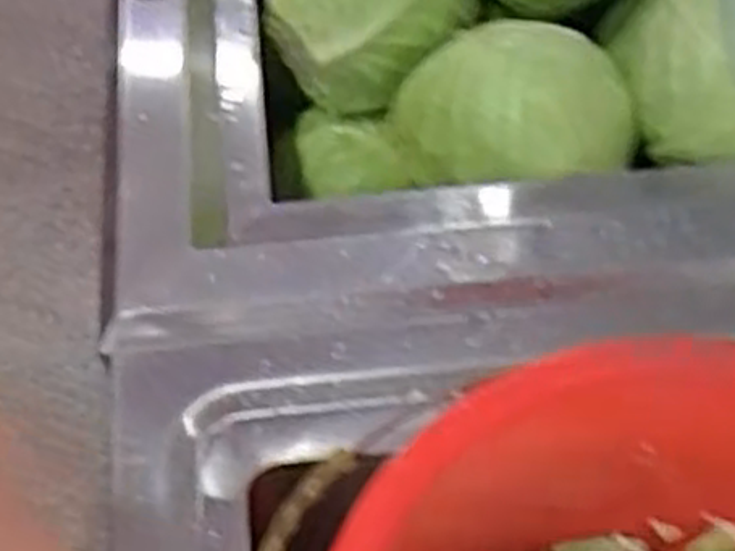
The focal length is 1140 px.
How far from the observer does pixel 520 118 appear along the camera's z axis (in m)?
0.676

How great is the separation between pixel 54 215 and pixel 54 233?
0.091ft

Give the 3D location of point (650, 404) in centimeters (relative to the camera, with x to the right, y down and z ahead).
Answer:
(13.5, 6.3, 55.7)

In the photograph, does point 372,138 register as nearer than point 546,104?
No

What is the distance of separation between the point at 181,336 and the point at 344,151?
9.59 inches

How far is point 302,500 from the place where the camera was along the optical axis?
0.552 metres

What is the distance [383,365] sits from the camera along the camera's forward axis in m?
0.599

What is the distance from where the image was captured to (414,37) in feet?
2.429

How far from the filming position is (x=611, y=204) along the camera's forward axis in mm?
659

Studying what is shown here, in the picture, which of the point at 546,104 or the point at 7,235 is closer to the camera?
the point at 546,104

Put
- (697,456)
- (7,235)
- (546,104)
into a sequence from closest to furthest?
(697,456), (546,104), (7,235)

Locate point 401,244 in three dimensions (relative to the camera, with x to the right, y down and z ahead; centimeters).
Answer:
(1.8, -1.7, 63.9)

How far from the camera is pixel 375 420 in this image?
578 millimetres

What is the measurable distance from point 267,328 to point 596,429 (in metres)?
0.177

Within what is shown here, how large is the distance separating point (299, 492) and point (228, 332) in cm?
10.5

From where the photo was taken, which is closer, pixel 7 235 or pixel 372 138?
pixel 372 138

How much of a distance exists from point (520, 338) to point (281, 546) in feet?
0.555

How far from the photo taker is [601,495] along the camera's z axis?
0.624m

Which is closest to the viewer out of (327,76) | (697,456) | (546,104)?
(697,456)

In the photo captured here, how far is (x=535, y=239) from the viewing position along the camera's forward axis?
2.096ft

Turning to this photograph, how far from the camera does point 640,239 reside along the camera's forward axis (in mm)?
638

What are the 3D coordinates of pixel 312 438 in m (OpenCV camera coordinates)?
(-0.028, 0.083, 0.572)

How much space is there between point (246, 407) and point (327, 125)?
278 mm
